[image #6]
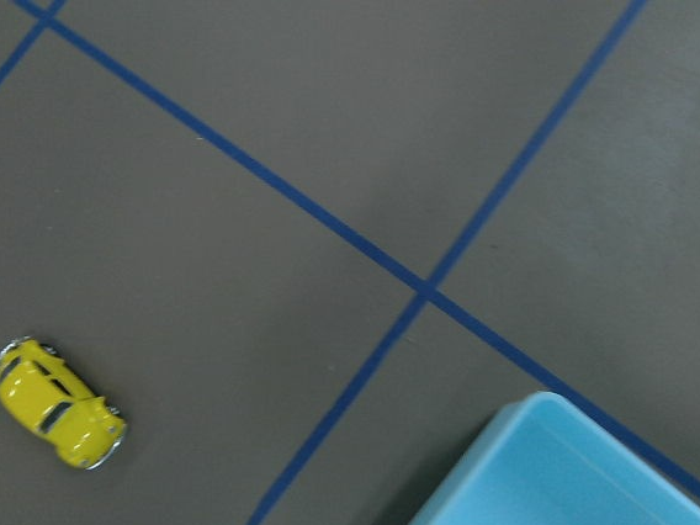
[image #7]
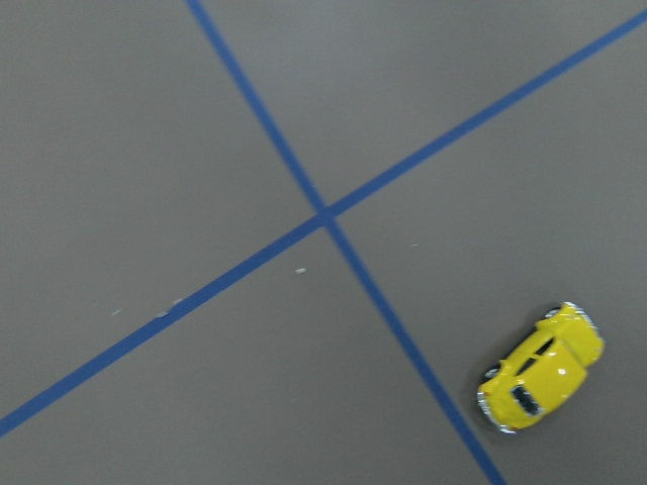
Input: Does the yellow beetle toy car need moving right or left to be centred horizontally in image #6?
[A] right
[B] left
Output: A
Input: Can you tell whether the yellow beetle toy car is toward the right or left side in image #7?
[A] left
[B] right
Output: B
